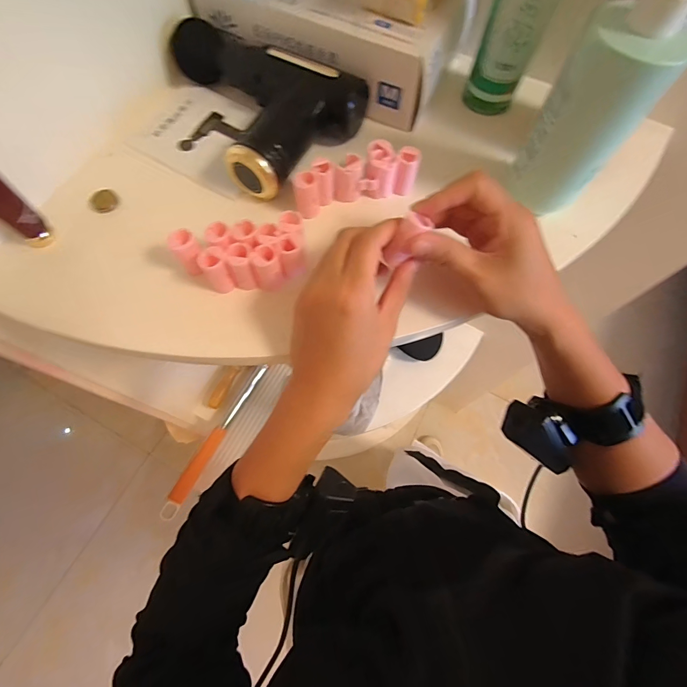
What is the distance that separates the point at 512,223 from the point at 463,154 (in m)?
0.151

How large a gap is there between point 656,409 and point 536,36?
1429 mm

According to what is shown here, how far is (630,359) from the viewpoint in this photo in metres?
1.241

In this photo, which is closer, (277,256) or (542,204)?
(277,256)

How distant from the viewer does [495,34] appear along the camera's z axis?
0.303m

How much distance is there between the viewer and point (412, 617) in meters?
0.208

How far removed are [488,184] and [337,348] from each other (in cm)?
13.4

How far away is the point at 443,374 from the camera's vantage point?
0.799 m

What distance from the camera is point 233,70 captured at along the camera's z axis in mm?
322

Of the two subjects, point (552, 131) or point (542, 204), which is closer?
point (552, 131)

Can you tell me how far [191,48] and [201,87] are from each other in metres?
0.030

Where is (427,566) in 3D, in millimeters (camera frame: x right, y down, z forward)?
(59, 159, 258)

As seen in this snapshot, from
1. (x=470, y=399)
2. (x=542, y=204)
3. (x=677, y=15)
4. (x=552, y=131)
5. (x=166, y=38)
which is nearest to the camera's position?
(x=677, y=15)

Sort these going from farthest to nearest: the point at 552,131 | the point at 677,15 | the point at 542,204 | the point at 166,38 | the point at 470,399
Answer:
the point at 470,399, the point at 166,38, the point at 542,204, the point at 552,131, the point at 677,15

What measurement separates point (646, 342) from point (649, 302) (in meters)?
0.152

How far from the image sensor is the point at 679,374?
128.1cm

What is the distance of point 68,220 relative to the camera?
0.987ft

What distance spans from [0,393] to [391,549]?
172.3 cm

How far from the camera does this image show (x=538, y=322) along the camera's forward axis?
0.245 meters

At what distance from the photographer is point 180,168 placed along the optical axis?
1.069 ft

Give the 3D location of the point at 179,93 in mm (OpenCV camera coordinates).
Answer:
(-160, -244, 356)

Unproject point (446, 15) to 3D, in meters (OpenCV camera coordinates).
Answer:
(0.089, -0.282, 0.313)

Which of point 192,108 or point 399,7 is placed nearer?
point 399,7
